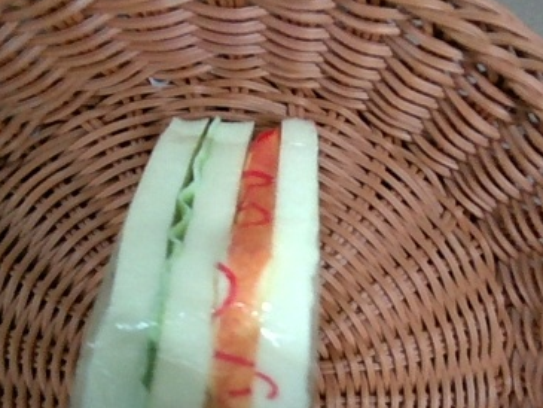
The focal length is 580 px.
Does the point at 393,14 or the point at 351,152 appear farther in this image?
the point at 351,152

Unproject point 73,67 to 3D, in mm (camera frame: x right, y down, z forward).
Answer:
(-60, -41, 182)

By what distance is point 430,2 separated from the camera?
156 millimetres

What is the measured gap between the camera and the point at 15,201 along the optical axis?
199mm

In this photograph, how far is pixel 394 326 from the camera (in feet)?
0.660

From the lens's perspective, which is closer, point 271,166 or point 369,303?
point 271,166

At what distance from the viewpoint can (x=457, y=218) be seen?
7.82 inches

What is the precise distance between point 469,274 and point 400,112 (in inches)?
2.47

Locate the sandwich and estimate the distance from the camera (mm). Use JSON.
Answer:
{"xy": [204, 373], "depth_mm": 120}

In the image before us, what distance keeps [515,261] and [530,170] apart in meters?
0.036

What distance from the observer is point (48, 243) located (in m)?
0.199

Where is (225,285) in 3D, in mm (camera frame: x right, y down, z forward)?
(-11, 19, 131)

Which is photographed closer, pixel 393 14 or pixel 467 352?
pixel 393 14

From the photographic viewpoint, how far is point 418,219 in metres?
0.199

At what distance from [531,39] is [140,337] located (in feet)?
0.418

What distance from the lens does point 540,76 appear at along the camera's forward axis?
6.28 inches

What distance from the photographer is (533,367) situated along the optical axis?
0.196 meters

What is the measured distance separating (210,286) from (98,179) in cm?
8.4
